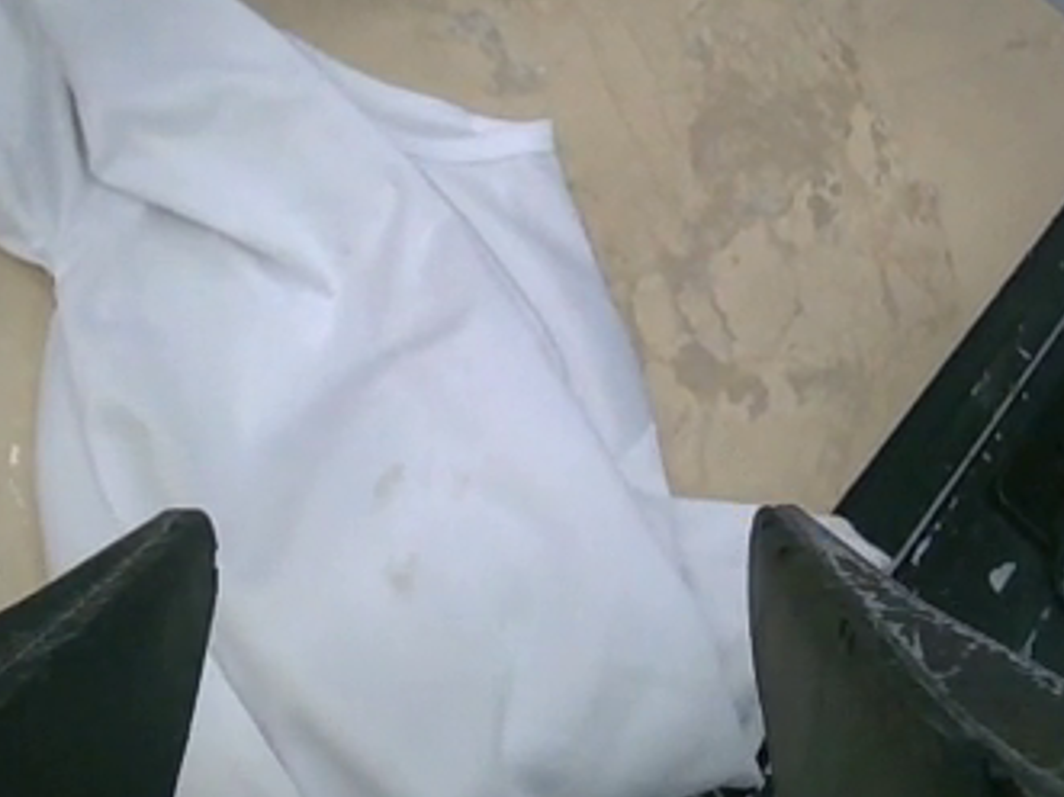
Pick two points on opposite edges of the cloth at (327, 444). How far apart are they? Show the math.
Actual size: about 23.8 cm
Edge pixels: (47, 536), (628, 347)
Apparent size = sqrt((628 - 47)^2 + (536 - 347)^2) = 611 px
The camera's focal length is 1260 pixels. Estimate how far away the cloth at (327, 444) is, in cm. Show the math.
Depth = focal length * actual size / apparent size = 1260 * 23.8 / 611 = 49.1 cm
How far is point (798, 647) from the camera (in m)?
0.12
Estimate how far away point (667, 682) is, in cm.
44.1
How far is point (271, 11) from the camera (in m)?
0.58
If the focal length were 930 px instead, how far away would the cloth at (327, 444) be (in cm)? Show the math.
Depth = focal length * actual size / apparent size = 930 * 23.8 / 611 = 36.2 cm
